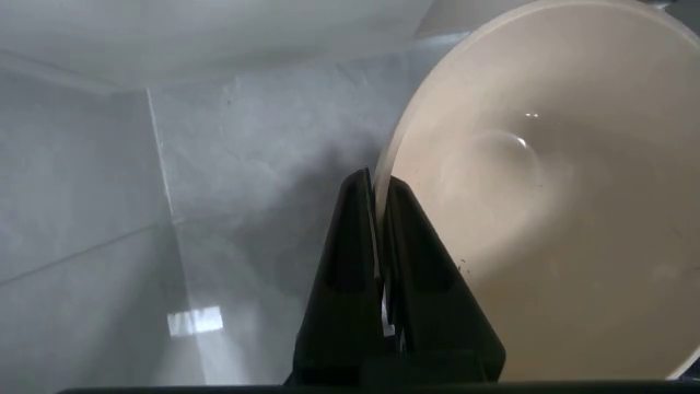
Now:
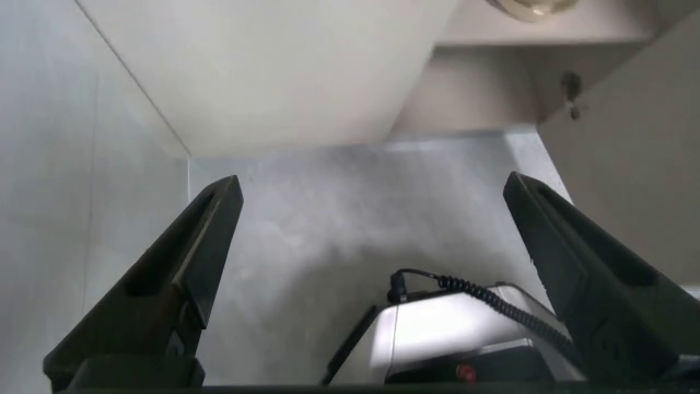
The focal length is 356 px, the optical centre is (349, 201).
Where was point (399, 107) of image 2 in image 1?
[413, 16]
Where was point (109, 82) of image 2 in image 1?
out of view
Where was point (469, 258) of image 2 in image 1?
hidden
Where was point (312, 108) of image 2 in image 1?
[256, 38]
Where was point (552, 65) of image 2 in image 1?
out of view
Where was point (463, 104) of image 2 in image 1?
out of view
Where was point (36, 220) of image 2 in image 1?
out of view
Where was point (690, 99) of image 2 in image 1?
out of view
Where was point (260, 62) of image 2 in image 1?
out of view
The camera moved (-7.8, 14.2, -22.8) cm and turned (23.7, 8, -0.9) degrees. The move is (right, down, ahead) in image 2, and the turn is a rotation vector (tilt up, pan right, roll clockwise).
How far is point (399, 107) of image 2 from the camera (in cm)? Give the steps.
Same point in image 1: (413, 16)
Lens distortion: small
Corrected for the turn = (413, 16) rotated by (-23.7, -8, 0.9) degrees = (359, 180)
Disparity in y = 180 - 107 = 73 px
Pixels from centre = 180 - 201 = -21 px
Depth = (focal length * move down - pixels from centre * move ahead) / disparity = (356 * 14.2 - (-21) * (-22.8)) / 73 = (5055.2 - 478.8) / 73 = 4576.4 / 73 = 62.7 cm
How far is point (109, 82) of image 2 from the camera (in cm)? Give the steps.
Same point in image 1: out of view, so can't triangulate
Depth ≈ 45.0 cm
